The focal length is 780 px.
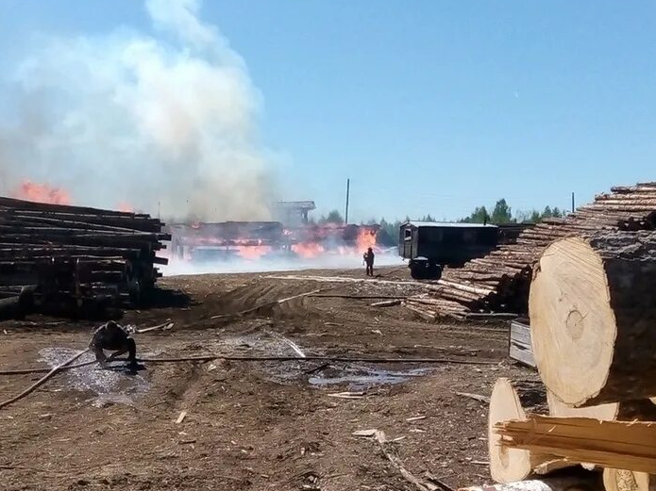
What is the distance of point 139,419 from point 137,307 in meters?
13.1

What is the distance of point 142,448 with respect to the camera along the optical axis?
763 centimetres

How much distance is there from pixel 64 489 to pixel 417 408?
4.15 m

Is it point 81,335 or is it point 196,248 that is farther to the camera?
point 196,248

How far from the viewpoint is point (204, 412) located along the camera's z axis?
9205 mm

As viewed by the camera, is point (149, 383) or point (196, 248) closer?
point (149, 383)

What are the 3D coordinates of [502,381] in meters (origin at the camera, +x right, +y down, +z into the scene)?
(1.07, 0.84, 4.95)

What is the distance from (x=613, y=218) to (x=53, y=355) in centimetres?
1295

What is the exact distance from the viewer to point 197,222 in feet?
211

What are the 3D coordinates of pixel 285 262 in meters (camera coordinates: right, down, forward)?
(-2.70, 1.07, 48.83)

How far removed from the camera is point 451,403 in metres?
9.07

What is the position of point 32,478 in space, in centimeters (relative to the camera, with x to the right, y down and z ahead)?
(-257, 203, 662)

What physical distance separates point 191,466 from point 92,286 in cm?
1332

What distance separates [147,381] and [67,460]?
360cm

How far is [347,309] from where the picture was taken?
21.1 m

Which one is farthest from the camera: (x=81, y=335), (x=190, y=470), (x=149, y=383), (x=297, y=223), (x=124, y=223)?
(x=297, y=223)

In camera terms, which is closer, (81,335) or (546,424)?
(546,424)

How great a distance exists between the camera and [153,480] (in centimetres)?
665

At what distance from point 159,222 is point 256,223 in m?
32.4

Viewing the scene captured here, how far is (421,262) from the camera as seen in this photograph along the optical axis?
102 ft

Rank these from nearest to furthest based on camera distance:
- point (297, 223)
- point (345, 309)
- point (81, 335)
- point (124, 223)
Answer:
1. point (81, 335)
2. point (345, 309)
3. point (124, 223)
4. point (297, 223)

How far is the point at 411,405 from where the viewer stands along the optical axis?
9.13m

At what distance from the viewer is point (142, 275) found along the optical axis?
948 inches
